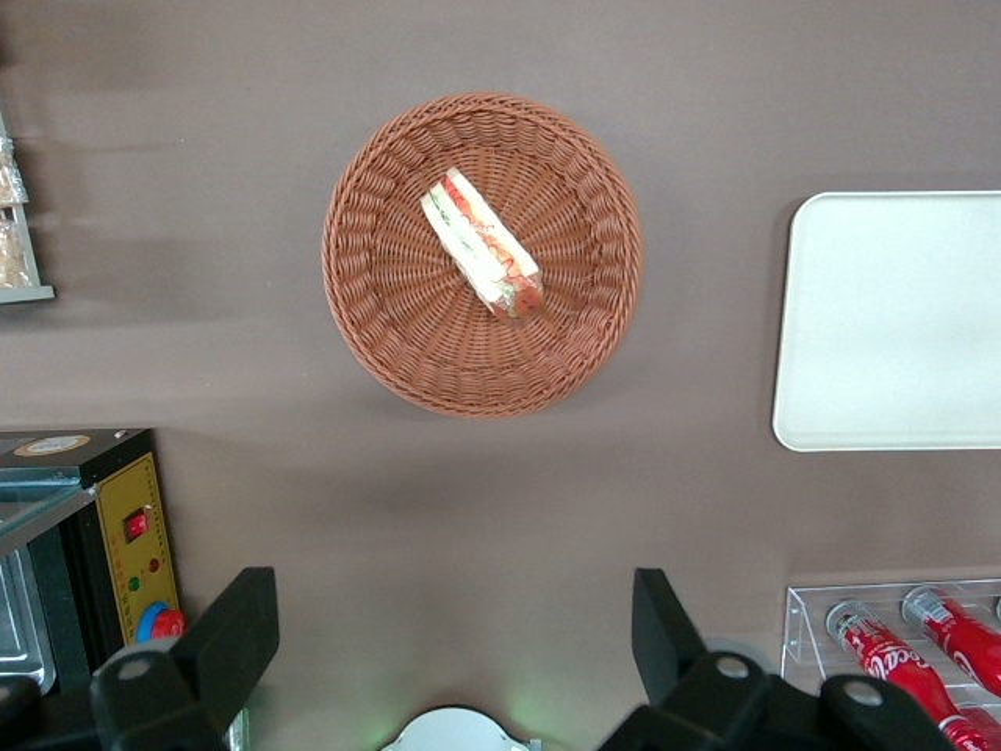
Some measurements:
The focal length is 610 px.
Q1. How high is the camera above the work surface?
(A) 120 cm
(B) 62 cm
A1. (B)

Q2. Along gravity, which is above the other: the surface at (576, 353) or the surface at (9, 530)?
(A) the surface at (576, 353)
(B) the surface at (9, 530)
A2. (B)

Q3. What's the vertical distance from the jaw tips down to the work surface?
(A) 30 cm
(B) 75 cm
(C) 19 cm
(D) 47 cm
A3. (D)

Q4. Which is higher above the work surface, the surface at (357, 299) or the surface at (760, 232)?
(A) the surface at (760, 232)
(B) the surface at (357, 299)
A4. (B)

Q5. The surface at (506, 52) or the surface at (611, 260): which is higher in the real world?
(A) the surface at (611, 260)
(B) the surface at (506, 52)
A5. (A)

